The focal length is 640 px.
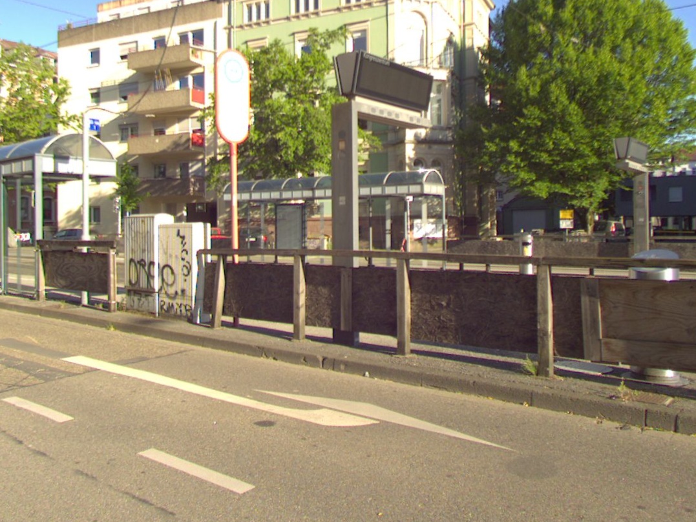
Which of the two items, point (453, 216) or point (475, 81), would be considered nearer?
point (453, 216)

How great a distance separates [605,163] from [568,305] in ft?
98.6

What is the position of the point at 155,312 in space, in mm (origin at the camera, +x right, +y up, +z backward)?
(-2765, -716, -9145)

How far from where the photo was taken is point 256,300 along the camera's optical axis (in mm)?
7917

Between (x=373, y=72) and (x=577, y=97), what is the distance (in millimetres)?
24141

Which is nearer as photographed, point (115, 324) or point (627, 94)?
point (115, 324)

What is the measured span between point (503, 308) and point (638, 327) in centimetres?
112

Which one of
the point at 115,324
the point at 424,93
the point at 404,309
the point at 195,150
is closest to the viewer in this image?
the point at 404,309

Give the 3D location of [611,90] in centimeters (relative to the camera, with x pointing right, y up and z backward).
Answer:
(1124, 711, -2810)

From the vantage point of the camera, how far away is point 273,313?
7783 millimetres

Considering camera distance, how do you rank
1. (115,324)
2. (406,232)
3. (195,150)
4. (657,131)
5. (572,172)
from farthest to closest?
1. (195,150)
2. (572,172)
3. (657,131)
4. (406,232)
5. (115,324)

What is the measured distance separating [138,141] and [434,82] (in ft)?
118

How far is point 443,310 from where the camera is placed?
6382 mm

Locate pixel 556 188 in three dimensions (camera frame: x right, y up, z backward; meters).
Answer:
(9.76, 3.34, -31.03)

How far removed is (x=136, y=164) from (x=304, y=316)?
3870 centimetres

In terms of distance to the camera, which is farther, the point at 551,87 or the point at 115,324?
the point at 551,87

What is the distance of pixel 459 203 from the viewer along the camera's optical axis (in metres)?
40.8

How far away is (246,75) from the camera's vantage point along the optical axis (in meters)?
8.29

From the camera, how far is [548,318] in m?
5.63

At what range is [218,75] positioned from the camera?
313 inches

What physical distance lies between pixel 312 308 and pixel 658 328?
3.54 metres

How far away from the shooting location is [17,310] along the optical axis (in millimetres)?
10469

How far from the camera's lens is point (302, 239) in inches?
893
